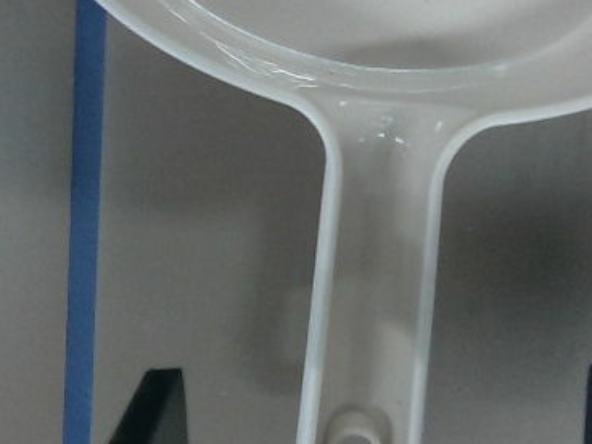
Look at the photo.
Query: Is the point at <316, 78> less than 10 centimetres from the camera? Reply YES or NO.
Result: NO
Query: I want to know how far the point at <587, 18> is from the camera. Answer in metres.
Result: Roughly 0.238 metres from the viewpoint.
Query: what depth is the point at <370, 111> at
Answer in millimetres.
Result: I'd say 204 millimetres.
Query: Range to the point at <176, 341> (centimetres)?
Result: Depth: 26.7 centimetres.
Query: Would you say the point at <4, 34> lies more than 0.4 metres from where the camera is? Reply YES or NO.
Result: NO
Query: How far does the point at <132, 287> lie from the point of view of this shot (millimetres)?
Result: I'd say 263 millimetres.
